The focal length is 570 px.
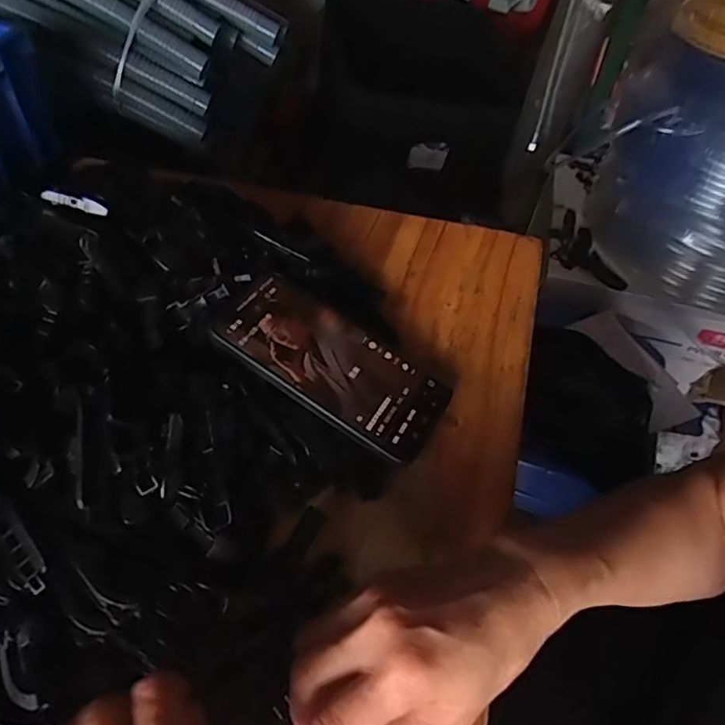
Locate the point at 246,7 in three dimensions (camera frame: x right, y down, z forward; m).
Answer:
(-0.160, -0.485, 0.774)

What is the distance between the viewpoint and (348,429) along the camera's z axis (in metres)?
0.37

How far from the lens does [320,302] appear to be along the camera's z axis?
0.42 metres

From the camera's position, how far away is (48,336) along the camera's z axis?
1.086 feet

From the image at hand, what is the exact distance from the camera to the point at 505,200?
127.6cm

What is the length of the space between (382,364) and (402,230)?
0.19 m

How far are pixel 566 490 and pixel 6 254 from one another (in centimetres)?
62.3

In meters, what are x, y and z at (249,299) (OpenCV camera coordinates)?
(-0.081, -0.044, 0.400)

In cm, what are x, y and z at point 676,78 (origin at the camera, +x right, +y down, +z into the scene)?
(40.1, -36.4, 75.2)

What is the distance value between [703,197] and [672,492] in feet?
1.85

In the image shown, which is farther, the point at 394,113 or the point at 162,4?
the point at 394,113

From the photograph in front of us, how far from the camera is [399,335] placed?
44.4cm

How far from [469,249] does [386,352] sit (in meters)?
0.17

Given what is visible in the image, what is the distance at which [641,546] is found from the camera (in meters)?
0.32

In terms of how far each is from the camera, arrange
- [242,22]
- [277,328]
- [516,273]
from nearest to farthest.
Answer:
1. [277,328]
2. [516,273]
3. [242,22]

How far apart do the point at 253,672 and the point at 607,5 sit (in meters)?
1.07

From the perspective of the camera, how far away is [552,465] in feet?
2.28

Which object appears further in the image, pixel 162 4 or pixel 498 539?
pixel 162 4

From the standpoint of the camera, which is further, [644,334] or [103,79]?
[644,334]

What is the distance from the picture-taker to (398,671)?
0.23m

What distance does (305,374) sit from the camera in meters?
0.38

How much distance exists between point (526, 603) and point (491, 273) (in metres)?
0.30

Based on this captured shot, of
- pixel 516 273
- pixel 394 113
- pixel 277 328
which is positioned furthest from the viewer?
pixel 394 113
